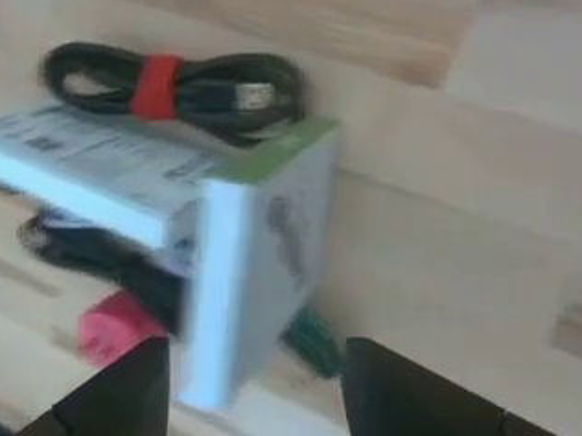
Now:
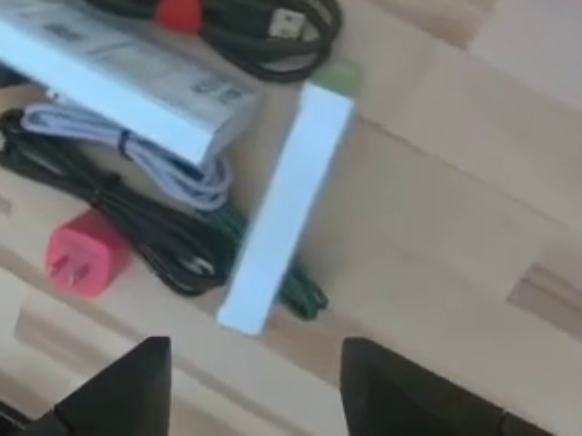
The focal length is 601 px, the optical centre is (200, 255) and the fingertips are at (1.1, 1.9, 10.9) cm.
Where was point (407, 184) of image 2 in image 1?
[409, 232]
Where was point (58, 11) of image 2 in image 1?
[45, 123]
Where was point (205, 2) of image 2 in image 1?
[176, 90]
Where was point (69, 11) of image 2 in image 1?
[57, 121]
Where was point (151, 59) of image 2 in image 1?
[126, 153]
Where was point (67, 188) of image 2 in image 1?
[96, 273]
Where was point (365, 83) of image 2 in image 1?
[345, 137]
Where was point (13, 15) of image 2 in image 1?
[0, 138]
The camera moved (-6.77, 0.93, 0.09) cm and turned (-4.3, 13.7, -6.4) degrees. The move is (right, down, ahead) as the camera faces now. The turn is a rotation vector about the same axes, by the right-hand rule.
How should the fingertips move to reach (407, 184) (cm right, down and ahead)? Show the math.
Match in image 1: (409, 232)
Lens distortion: small
With the camera's turn undone = (409, 232) rotated by (4.3, -13.7, 6.4) degrees = (262, 203)
Shift in x = 262 - 407 = -145 px
Pixels from centre = 262 - 200 = 62 px
Depth = (focal length * move right - pixels from centre * move ahead) / shift = (601 * (-6.77) - 62 * 0.09) / (-145) = (-4068.77 - 5.58) / (-145) = -4074.35 / (-145) = 28.1 cm
Right of the camera = (x - centre x) * depth / focal length = (407 - 200) * 28.1 / 601 = 9.7 cm
Down from the camera = (y - centre y) * depth / focal length = (184 - 255) * 28.1 / 601 = -3.3 cm
Offset = (right, down, depth) - fingertips = (9.7, -3.3, 28.1) - (1.1, 1.9, 10.9) = (8.6, -5.2, 17.2) cm
Between the fingers? no
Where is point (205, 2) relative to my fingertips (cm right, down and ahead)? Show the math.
Match in image 1: (176, 90)
Lens distortion: small
With the camera's turn undone = (176, 90) rotated by (4.3, -13.7, 6.4) degrees = (48, 23)
Shift in x = 48 - 205 = -157 px
Pixels from centre = 48 - 200 = -152 px
Depth = (focal length * move right - pixels from centre * move ahead) / shift = (601 * (-6.77) - (-152) * 0.09) / (-157) = (-4068.77 - (-13.68)) / (-157) = -4055.09 / (-157) = 25.8 cm
Right of the camera = (x - centre x) * depth / focal length = (205 - 200) * 25.8 / 601 = 0.2 cm
Down from the camera = (y - centre y) * depth / focal length = (2 - 255) * 25.8 / 601 = -10.9 cm
Offset = (right, down, depth) - fingertips = (0.2, -10.9, 25.8) - (1.1, 1.9, 10.9) = (-0.9, -12.8, 14.9) cm
Between the fingers? no
